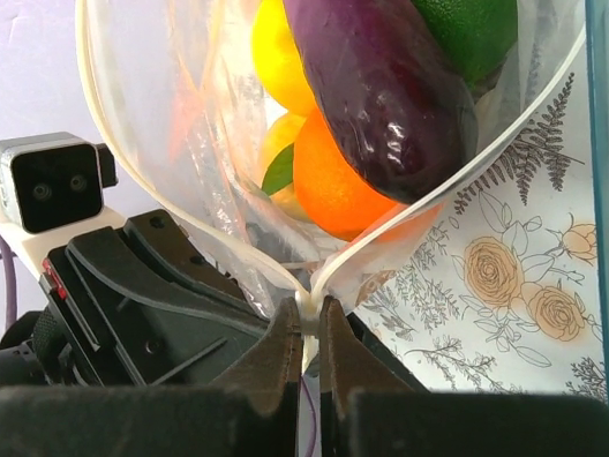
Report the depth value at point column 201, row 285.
0.196 meters
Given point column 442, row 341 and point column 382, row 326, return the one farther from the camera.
point column 382, row 326
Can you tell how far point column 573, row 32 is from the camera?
0.183 meters
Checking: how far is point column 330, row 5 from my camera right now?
0.157 meters
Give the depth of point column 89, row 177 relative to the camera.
0.238 meters
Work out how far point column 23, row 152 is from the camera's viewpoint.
0.214 meters
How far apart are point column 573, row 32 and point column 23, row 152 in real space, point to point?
0.245 meters
